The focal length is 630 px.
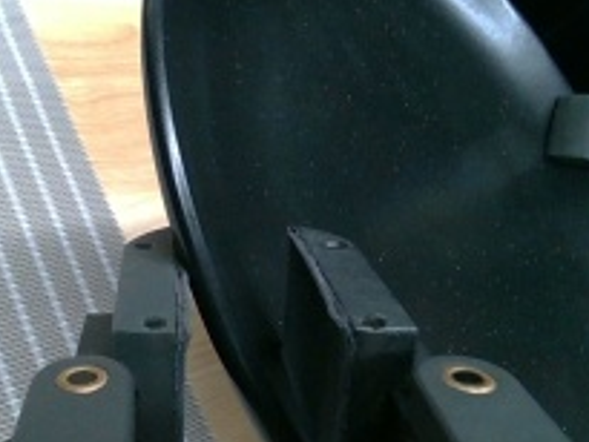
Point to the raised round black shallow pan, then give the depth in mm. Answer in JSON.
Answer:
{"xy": [438, 176], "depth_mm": 206}

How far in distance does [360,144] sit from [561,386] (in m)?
0.10

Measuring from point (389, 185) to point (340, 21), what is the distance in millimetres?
52

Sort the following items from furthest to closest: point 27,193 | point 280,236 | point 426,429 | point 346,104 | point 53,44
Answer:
point 53,44 → point 27,193 → point 346,104 → point 280,236 → point 426,429

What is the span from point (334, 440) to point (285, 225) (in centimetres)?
7.5

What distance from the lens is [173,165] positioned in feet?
0.32

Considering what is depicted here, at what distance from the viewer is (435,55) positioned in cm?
22.5

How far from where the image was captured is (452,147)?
0.21m

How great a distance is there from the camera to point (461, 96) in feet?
0.75

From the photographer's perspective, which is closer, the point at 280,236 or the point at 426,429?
the point at 426,429

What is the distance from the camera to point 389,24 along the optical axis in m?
0.21

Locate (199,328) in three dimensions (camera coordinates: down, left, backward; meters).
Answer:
(0.042, 0.037, -0.239)

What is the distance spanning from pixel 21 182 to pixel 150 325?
166 mm

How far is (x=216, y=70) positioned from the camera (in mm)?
148

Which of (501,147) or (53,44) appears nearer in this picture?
(501,147)

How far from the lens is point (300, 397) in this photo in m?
0.10

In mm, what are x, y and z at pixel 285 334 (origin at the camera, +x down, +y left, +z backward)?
(19, 2, -105)

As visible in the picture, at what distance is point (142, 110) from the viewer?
0.921 feet
